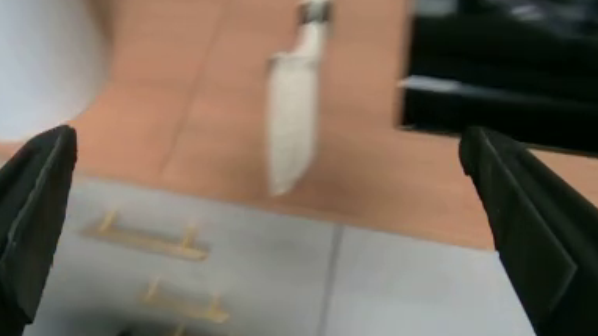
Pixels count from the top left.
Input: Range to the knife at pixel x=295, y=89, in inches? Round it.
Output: The knife at pixel x=295, y=89 lies at roughly 18 in from the camera.
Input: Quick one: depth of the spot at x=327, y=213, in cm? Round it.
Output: From the lens, the spot at x=327, y=213 is about 43 cm away.
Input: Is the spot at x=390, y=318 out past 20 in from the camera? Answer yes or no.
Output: yes
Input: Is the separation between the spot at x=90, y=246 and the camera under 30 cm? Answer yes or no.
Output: no
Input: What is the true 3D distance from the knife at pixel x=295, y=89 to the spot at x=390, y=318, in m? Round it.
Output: Measured point to point, the knife at pixel x=295, y=89 and the spot at x=390, y=318 are 0.36 m apart.
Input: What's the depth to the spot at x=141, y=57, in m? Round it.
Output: Seen from the camera, the spot at x=141, y=57 lies at a depth of 0.50 m.
